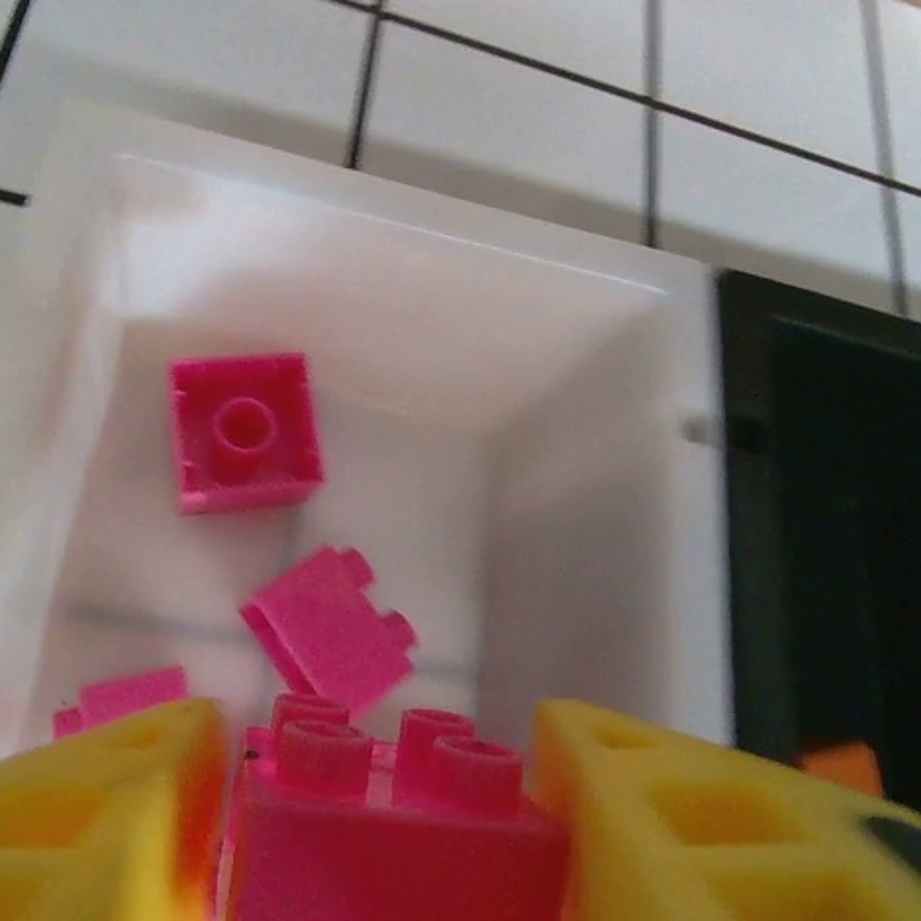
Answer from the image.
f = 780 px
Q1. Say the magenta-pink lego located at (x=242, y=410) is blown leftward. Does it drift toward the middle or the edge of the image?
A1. the edge

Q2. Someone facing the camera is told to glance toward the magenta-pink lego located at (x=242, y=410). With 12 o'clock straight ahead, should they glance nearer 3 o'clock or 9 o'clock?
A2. 3 o'clock

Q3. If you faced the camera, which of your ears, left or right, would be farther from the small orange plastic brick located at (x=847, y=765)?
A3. right

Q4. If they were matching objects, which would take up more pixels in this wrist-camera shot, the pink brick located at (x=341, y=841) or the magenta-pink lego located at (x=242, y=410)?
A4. the pink brick

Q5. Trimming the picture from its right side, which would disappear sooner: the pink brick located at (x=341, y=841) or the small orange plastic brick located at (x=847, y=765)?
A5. the small orange plastic brick

